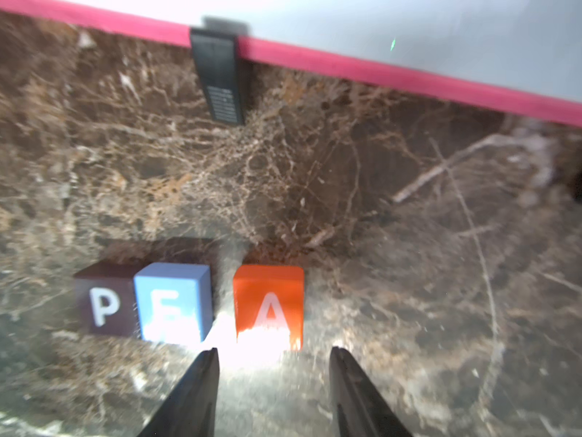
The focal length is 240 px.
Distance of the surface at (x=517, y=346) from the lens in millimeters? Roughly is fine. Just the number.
118
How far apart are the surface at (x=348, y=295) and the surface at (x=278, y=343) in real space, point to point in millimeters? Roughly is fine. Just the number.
38
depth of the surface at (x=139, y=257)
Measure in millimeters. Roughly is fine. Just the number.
115
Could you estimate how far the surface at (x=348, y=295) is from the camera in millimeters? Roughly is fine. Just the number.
115
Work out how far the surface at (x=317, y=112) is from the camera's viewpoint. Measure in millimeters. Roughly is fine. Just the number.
99
